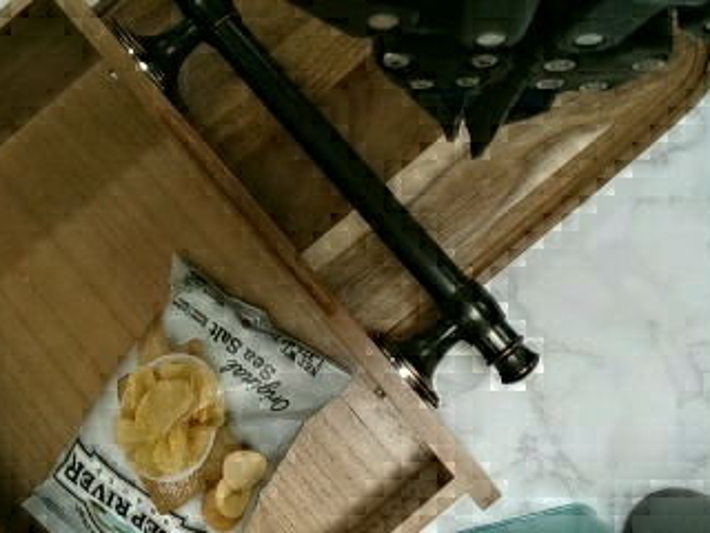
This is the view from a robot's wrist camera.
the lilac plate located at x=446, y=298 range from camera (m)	no lilac plate in view
black bar handle position in the image	x=349, y=189
line length the drawer located at x=18, y=278 to the spot at pixel x=45, y=485 (m)	0.130
